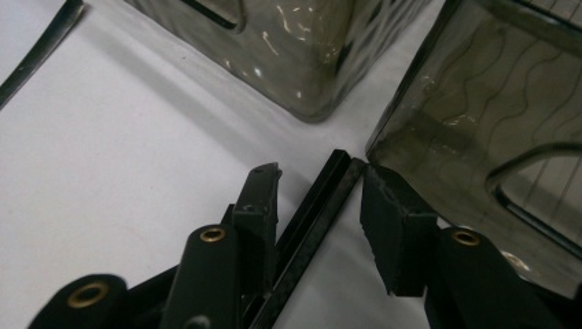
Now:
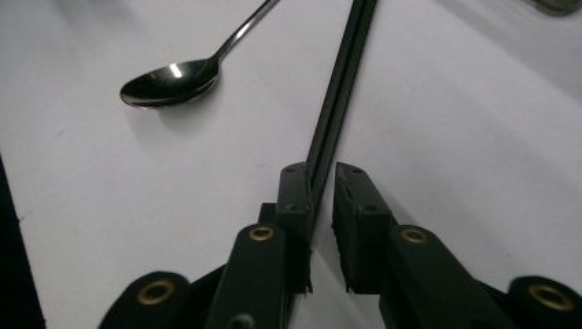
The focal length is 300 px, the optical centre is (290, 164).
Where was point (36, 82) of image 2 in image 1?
out of view
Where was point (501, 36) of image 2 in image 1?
[256, 158]
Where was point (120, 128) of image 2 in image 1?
out of view
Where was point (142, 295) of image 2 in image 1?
on the gripper
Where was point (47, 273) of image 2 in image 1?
out of view
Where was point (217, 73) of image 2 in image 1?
out of view
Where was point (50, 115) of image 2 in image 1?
out of view
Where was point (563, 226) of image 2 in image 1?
out of view
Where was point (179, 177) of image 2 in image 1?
out of view
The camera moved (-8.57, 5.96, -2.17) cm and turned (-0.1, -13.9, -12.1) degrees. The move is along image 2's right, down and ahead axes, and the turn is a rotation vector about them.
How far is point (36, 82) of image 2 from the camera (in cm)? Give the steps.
Match in image 1: out of view, so can't triangulate
Estimated depth: about 17.8 cm
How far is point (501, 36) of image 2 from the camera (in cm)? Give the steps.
Match in image 1: (256, 158)
Lens distortion: small
With the camera's turn undone = (256, 158) rotated by (0.1, 13.9, 12.1) degrees = (331, 158)
Parallax in x = 331 - 501 = -170 px
Pixels from centre = 331 - 290 = 41 px
Depth = (focal length * move right - pixels from centre * move ahead) / parallax = (300 * (-8.57) - 41 * (-2.17)) / (-170) = (-2571 - (-88.97)) / (-170) = -2482.03 / (-170) = 14.6 cm
